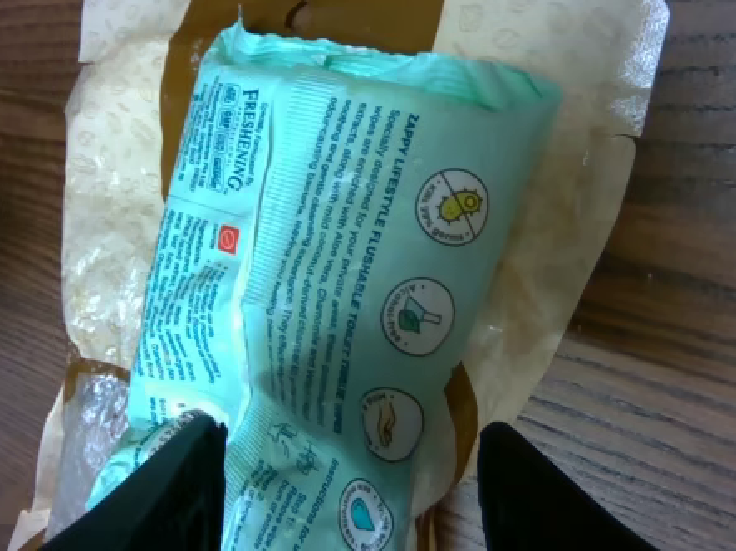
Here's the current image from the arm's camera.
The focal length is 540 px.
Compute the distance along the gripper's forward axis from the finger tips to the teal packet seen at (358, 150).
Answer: Looks like 2.0 centimeters.
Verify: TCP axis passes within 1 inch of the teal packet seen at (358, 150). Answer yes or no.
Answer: No
